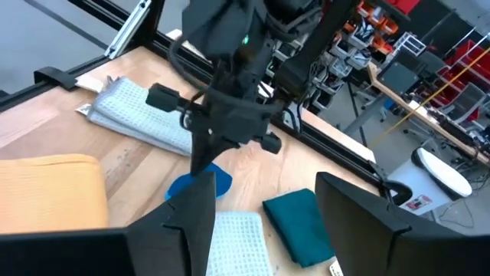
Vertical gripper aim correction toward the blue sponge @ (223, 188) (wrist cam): Down
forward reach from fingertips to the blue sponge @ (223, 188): 259 mm
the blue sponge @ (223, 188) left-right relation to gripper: Left
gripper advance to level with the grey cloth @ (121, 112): 284 mm
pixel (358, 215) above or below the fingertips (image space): Below
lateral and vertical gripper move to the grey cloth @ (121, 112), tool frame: Left: 209 mm, down: 42 mm
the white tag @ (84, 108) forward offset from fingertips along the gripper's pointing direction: 286 mm
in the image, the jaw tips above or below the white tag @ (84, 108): Below
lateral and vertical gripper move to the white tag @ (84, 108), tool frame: Left: 268 mm, down: 36 mm
